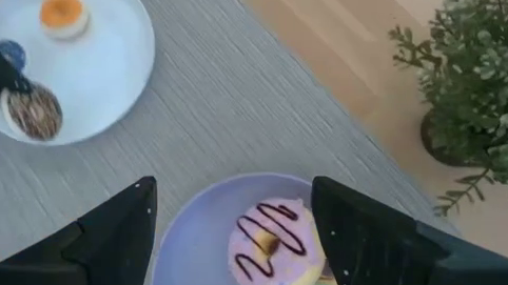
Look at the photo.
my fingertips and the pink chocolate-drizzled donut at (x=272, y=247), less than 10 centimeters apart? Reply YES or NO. NO
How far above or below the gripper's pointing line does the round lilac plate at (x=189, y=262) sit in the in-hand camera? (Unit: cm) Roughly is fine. down: 16
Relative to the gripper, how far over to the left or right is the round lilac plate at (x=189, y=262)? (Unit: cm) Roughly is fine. left: 3
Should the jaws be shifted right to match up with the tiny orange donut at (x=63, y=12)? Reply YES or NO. NO
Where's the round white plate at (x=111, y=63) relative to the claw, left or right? left
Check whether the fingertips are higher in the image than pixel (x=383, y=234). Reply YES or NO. YES
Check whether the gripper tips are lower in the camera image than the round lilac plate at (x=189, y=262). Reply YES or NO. NO
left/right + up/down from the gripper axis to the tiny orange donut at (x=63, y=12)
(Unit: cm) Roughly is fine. left: 17 and up: 5
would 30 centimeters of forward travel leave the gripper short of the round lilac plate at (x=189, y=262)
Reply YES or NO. NO
